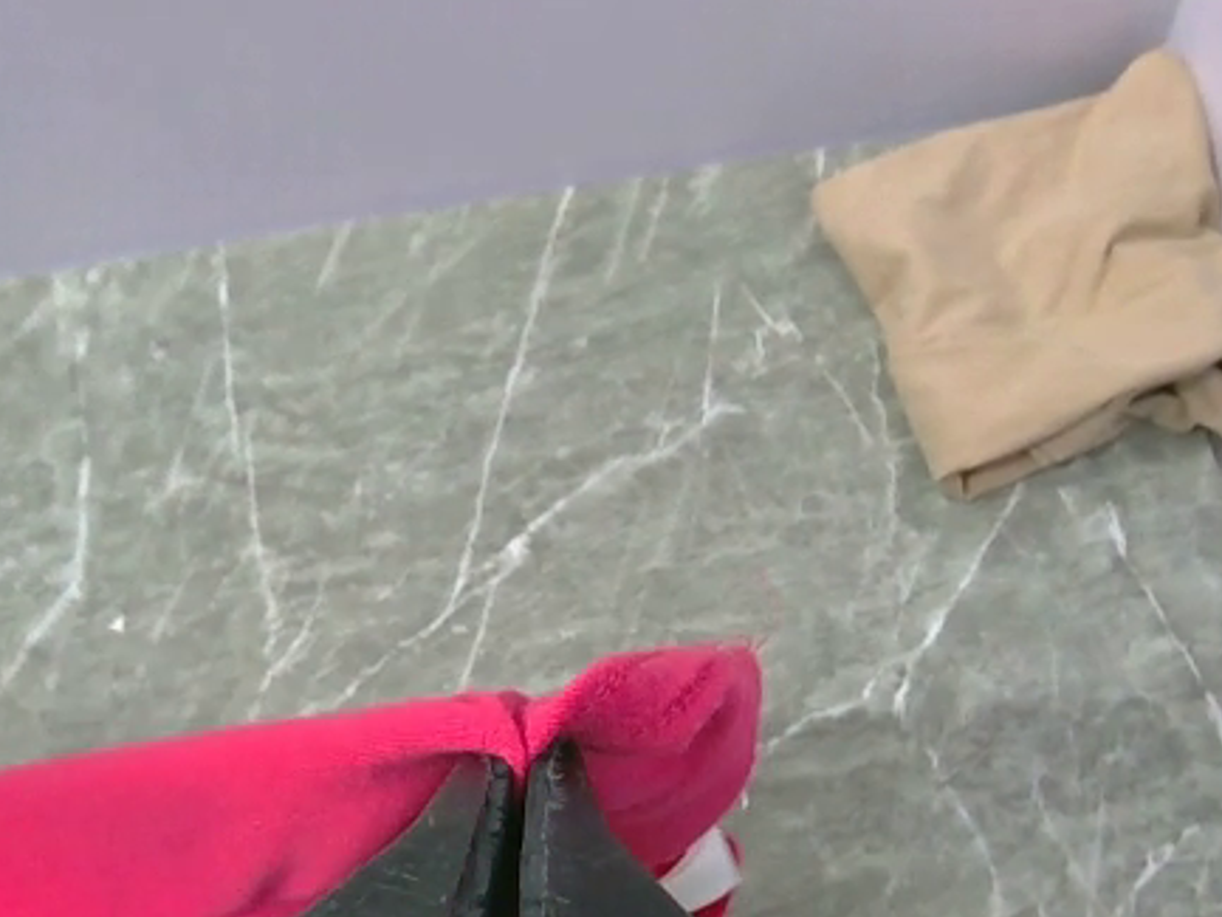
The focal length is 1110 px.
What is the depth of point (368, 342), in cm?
69.5
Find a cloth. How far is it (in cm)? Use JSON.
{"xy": [1054, 277], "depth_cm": 59.6}
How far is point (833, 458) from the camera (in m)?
0.604
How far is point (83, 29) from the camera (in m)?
0.622
